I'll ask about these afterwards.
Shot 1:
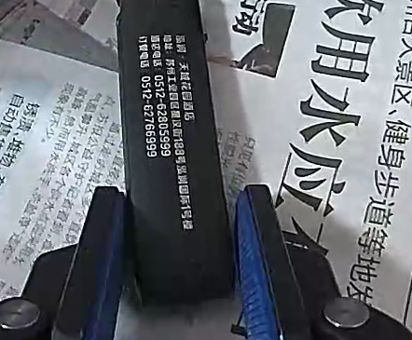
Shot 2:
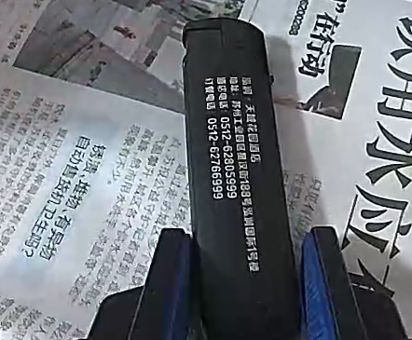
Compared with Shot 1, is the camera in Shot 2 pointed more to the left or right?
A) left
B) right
A
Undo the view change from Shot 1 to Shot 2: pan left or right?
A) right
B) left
A
